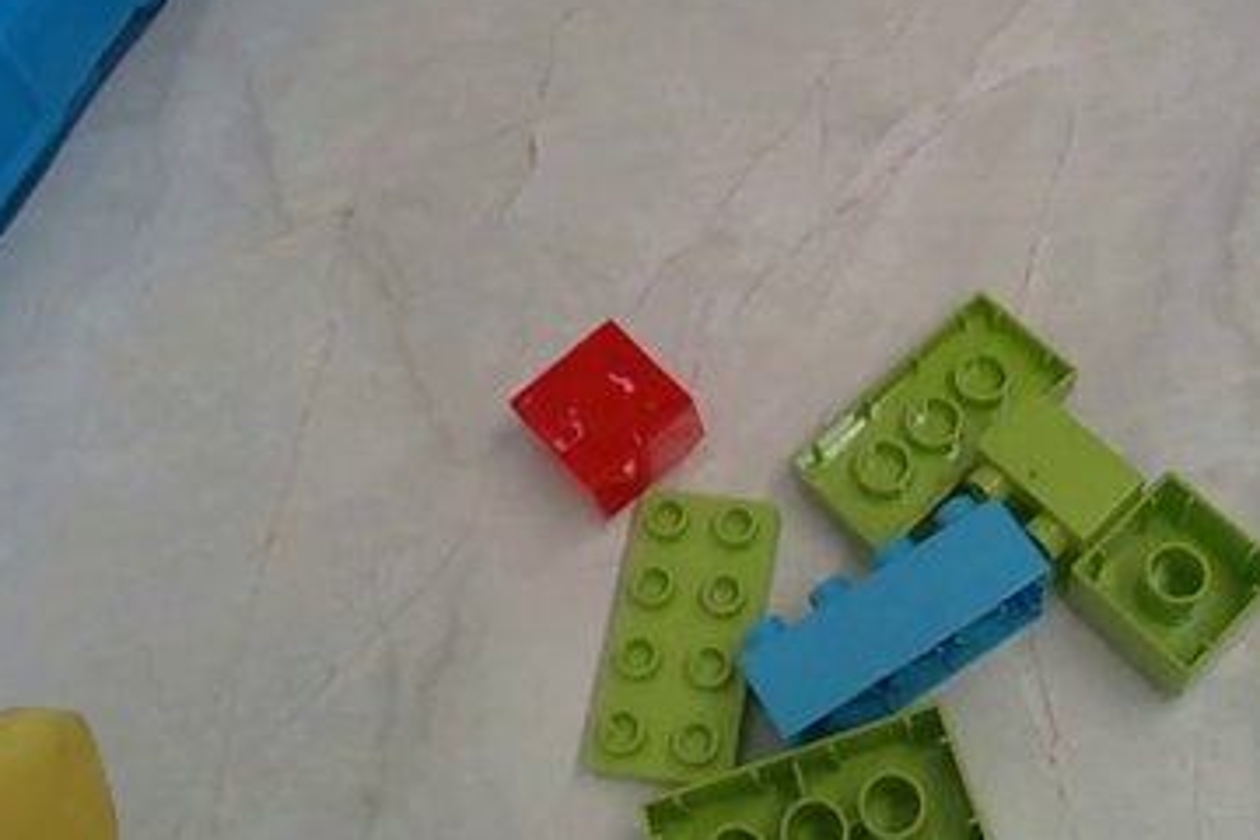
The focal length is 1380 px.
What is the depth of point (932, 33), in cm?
39.4
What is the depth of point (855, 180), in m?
0.371
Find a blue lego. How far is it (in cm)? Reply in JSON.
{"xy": [883, 635], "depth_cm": 27.3}
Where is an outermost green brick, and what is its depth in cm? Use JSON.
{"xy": [813, 838], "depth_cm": 27.0}
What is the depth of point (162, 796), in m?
0.303
